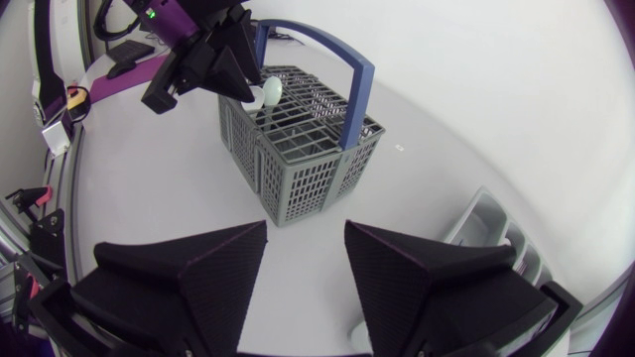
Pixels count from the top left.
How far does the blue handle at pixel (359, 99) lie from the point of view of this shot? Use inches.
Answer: 7.5 in
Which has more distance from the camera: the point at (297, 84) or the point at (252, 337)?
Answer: the point at (297, 84)
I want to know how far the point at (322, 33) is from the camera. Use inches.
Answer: 7.8 in
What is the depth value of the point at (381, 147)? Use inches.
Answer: 17.8 in
